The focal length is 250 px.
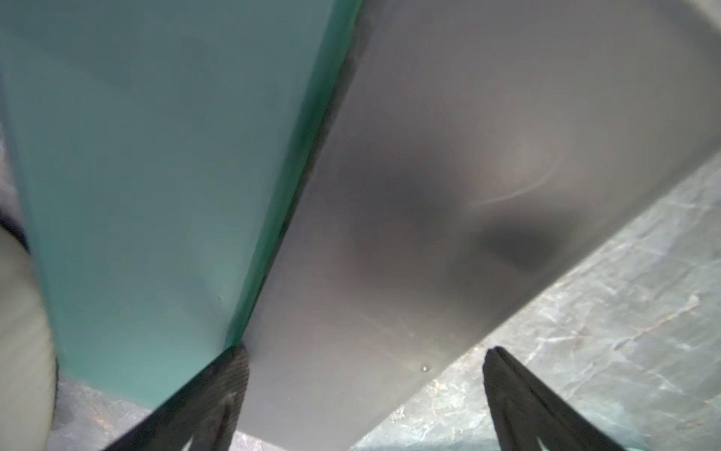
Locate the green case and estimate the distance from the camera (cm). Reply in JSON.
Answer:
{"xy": [136, 175], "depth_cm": 6.2}

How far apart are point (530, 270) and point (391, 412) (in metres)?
0.076

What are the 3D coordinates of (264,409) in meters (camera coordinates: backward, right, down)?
(-0.109, -0.042, 0.076)

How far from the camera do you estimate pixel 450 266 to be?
65 millimetres

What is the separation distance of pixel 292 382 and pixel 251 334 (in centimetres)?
2.7

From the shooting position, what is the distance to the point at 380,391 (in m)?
0.094

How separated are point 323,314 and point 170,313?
5.3cm

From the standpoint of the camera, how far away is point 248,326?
84 millimetres

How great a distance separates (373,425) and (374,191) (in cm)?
9.9

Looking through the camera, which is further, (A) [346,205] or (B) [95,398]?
(B) [95,398]

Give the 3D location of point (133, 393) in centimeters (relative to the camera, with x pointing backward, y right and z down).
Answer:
(-11.3, -10.2, 7.2)

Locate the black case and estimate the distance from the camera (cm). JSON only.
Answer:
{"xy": [429, 195], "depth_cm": 5.7}

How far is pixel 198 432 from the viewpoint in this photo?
0.266 ft

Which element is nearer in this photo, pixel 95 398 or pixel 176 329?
pixel 176 329

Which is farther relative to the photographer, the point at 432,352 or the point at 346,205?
the point at 432,352

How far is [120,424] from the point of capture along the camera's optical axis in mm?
199

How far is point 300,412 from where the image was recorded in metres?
0.106

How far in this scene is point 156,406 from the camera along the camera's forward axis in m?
0.115

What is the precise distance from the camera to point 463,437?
0.155m
